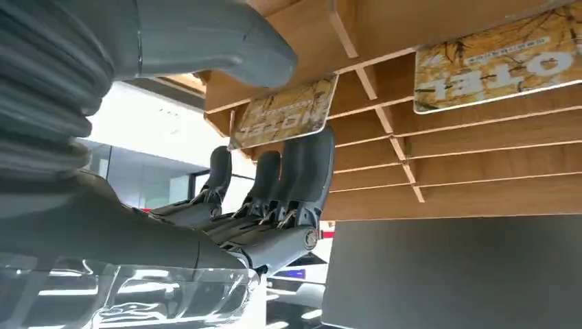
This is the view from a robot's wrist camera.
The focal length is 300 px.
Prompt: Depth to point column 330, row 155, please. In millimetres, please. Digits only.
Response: 151

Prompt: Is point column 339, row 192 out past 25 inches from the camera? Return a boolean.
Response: false

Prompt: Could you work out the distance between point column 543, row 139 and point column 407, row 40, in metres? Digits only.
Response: 0.094

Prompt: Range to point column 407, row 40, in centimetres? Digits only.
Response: 12.1

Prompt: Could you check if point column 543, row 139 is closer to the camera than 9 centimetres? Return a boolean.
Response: false

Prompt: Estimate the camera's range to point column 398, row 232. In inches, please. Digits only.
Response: 11.9

